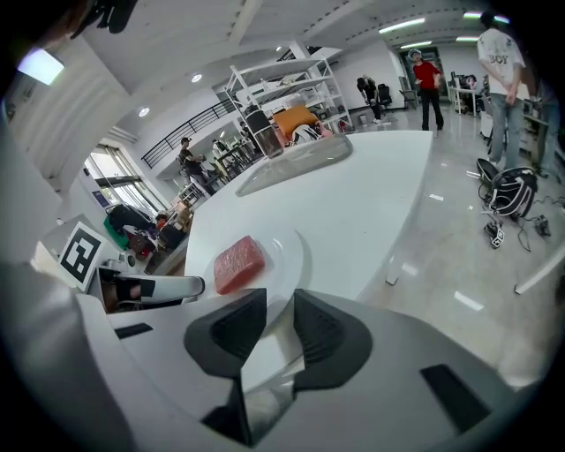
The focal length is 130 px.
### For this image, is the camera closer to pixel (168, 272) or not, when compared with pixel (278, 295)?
no

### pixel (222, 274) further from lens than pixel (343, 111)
no

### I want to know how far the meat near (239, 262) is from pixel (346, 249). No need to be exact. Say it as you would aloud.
one hundred fourteen millimetres

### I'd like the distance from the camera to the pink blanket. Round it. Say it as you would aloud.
not in the image

